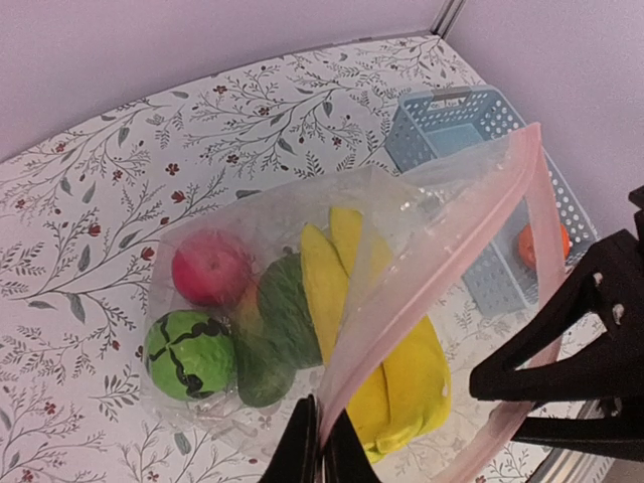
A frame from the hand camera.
* **camera proximity the surface at 103,209 vs the surface at 590,60:** surface at 103,209
* **the surface at 269,89 z-depth (centimeters):** 46
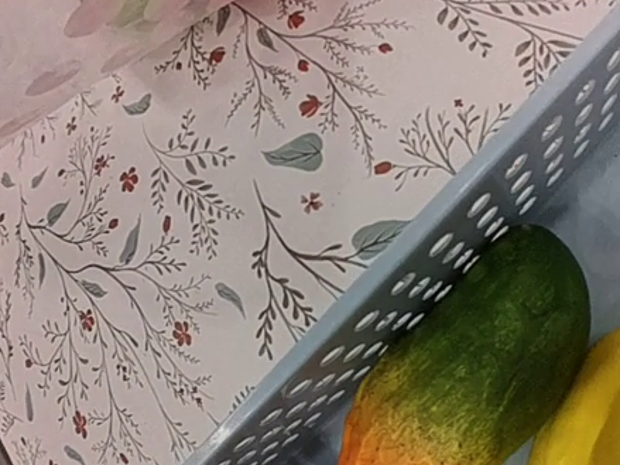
* **camera proximity the surface at 151,96 vs the surface at 500,289:** surface at 500,289
* **the surface at 266,266 z-depth (centimeters):** 23
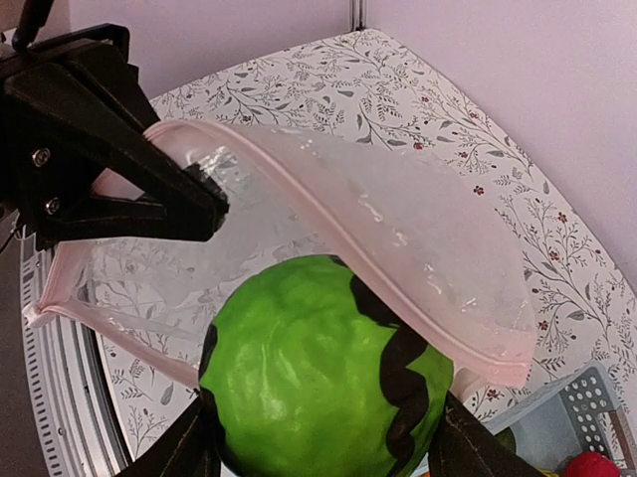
* **camera proximity the surface at 511,74 vs the surface at 349,321:** surface at 349,321
* **the surface at 315,426 z-depth (centimeters):** 6
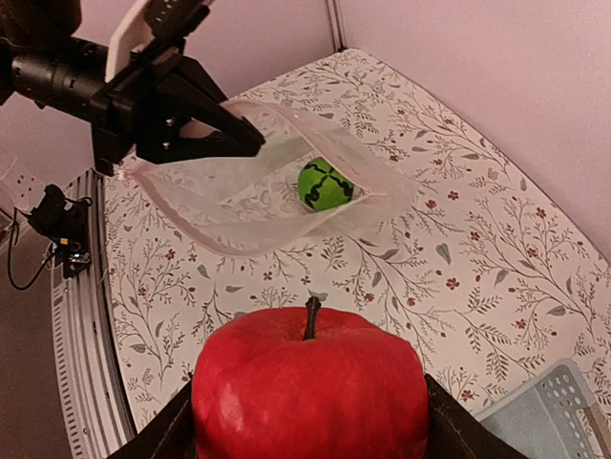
* **camera proximity the surface at 297,414 vs the surface at 480,32:** surface at 297,414
* **the surface at 357,296 z-depth (centimeters):** 40
